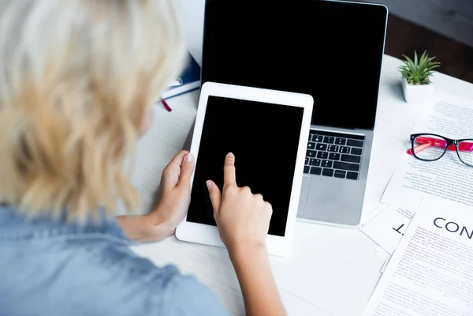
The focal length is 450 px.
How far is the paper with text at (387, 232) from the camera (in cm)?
79.0
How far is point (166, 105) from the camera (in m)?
0.977
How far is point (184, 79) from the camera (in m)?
0.993
